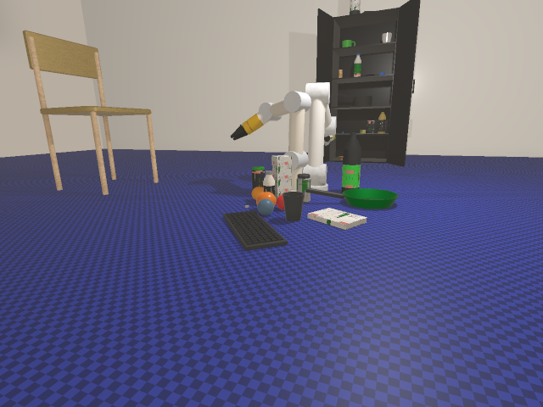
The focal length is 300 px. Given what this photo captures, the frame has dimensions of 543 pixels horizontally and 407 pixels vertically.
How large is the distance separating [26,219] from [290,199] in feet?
3.483

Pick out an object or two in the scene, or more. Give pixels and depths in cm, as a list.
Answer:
- keyboard (254, 231): 97.9 cm
- cup (293, 205): 110.2 cm
- ball (265, 207): 117.2 cm
- bottle (351, 164): 147.7 cm

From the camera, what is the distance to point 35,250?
0.893 metres

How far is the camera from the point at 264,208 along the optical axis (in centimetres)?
117.3

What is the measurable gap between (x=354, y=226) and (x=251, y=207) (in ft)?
1.554

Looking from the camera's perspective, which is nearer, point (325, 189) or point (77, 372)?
point (77, 372)

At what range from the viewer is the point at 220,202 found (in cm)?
143.1

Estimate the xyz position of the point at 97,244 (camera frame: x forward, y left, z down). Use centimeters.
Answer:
(93.1, 54.0, 12.7)

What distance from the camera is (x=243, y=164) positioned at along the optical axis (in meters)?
2.809

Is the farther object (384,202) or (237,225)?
(384,202)

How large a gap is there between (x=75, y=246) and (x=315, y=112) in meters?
1.211

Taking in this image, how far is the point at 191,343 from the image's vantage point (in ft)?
1.634

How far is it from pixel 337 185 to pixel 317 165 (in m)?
0.260

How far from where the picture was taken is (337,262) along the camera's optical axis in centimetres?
78.5

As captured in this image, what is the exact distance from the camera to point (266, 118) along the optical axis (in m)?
1.595

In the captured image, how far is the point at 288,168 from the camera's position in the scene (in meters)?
1.359

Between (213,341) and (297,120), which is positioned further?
(297,120)

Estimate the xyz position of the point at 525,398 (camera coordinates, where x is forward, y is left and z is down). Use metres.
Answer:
(0.391, -0.330, 0.253)
